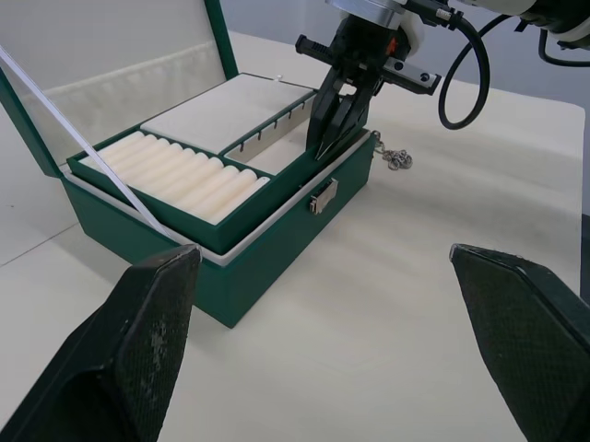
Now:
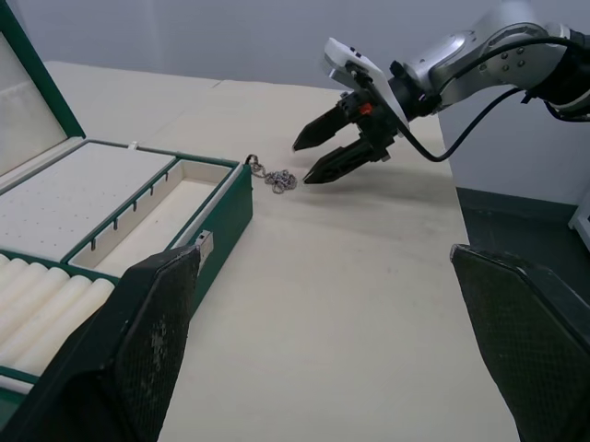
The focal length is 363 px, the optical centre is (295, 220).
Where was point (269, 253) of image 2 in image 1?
[374, 217]
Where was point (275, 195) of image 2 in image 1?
[389, 170]
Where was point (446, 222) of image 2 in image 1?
[554, 231]
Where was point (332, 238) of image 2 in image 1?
[433, 218]
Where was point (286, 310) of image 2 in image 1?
[378, 265]
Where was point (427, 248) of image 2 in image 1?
[525, 249]
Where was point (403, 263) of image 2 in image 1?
hidden
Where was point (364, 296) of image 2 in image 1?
[451, 272]
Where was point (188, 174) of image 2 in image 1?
hidden
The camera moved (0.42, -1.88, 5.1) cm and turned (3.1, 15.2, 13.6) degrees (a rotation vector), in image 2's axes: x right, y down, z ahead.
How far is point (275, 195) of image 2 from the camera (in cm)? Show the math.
Same point in image 1: (389, 170)
Lens distortion: small
Without the rotation = (389, 170) rotated by (-3.1, -15.2, -13.6) degrees = (280, 182)
Shift in y = 182 - 195 = -13 px
Pixels from centre = 182 - 220 = -38 px
Depth = (focal length * move down - pixels from centre * move ahead) / shift = (363 * (-1.88) - (-38) * 5.1) / (-13) = (-682.44 - (-193.8)) / (-13) = -488.64 / (-13) = 37.6 cm
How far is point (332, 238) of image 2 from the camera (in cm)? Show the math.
Same point in image 1: (433, 218)
Lens distortion: small
Without the rotation = (433, 218) rotated by (-3.1, -15.2, -13.6) degrees = (330, 218)
Shift in y = 218 - 238 = -20 px
Pixels from centre = 218 - 220 = -2 px
Depth = (focal length * move down - pixels from centre * move ahead) / shift = (363 * (-1.88) - (-2) * 5.1) / (-20) = (-682.44 - (-10.2)) / (-20) = -672.24 / (-20) = 33.6 cm
